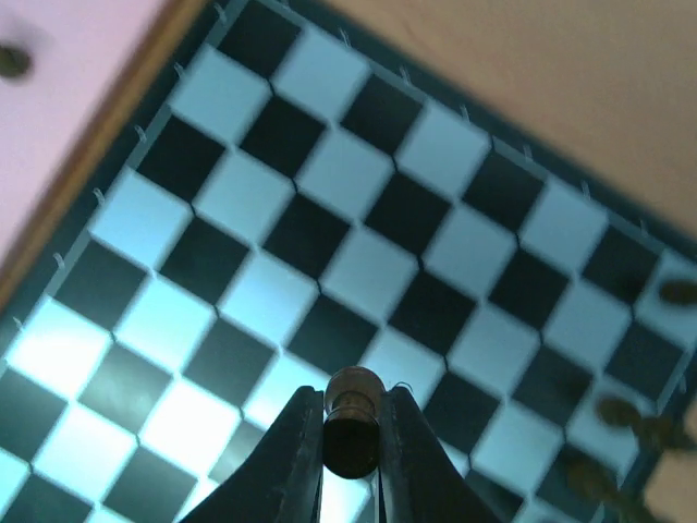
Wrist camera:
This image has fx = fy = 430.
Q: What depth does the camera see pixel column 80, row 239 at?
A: Around 17.9 centimetres.
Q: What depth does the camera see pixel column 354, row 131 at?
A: Around 18.7 centimetres.
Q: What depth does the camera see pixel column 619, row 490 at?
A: Around 16.5 centimetres.
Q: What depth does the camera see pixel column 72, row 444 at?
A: Around 17.7 centimetres.
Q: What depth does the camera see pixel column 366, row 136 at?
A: Around 18.8 centimetres.
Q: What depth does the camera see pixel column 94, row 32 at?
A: Around 19.4 centimetres.
